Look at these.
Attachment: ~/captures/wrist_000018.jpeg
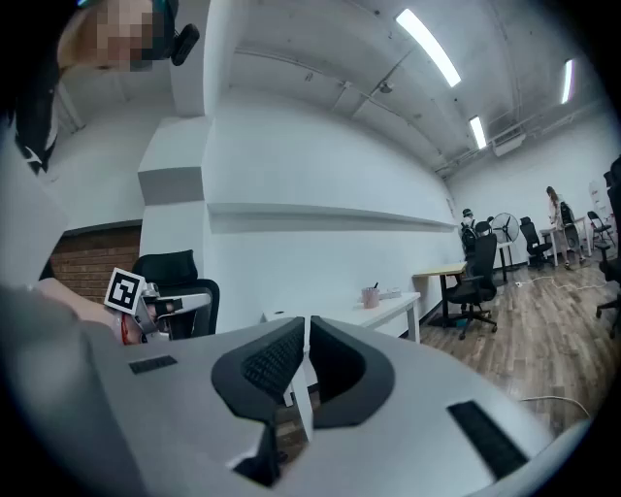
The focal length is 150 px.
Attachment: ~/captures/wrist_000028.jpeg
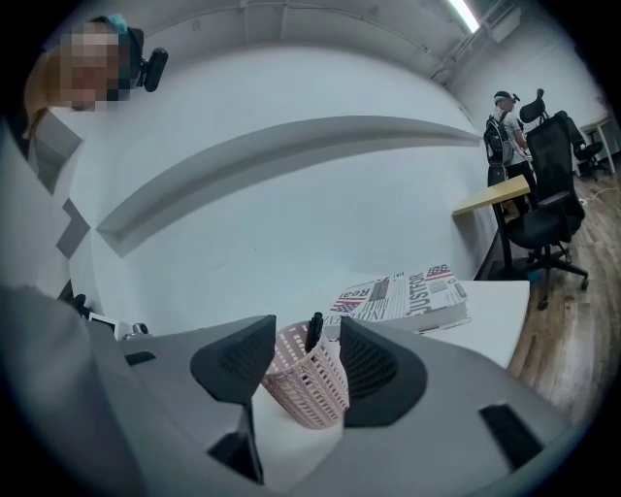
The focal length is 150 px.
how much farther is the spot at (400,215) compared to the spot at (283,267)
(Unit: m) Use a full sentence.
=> The distance from the camera to the spot at (400,215) exceeds that to the spot at (283,267) by 0.169 meters.
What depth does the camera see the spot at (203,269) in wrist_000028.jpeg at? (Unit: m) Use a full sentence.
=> By my estimate, the spot at (203,269) in wrist_000028.jpeg is 0.559 meters from the camera.
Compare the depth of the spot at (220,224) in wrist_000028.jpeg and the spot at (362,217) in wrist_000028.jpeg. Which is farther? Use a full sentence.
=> Of the spot at (220,224) in wrist_000028.jpeg and the spot at (362,217) in wrist_000028.jpeg, the one with the larger depth is the spot at (362,217) in wrist_000028.jpeg.
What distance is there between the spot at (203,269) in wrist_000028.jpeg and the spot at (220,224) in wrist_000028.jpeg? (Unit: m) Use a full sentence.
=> As the crow flies, the spot at (203,269) in wrist_000028.jpeg to the spot at (220,224) in wrist_000028.jpeg is 0.215 meters.
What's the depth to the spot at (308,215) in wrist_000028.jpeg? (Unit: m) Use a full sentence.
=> The distance between the lens and the spot at (308,215) in wrist_000028.jpeg is 0.679 meters.
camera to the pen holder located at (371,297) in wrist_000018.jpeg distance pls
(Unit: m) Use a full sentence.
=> The camera sees the pen holder located at (371,297) in wrist_000018.jpeg at a depth of 0.721 meters.
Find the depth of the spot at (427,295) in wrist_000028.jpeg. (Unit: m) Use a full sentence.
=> Seen from the camera, the spot at (427,295) in wrist_000028.jpeg lies at a depth of 0.188 meters.
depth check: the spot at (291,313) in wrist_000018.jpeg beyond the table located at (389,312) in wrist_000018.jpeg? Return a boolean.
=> True
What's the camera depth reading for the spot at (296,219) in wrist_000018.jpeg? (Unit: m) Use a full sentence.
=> The spot at (296,219) in wrist_000018.jpeg sits 1.233 meters from the camera.
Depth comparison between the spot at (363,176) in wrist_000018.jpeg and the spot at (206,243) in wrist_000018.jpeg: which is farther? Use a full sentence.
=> Of the pair the spot at (363,176) in wrist_000018.jpeg and the spot at (206,243) in wrist_000018.jpeg, the one farther out is the spot at (363,176) in wrist_000018.jpeg.
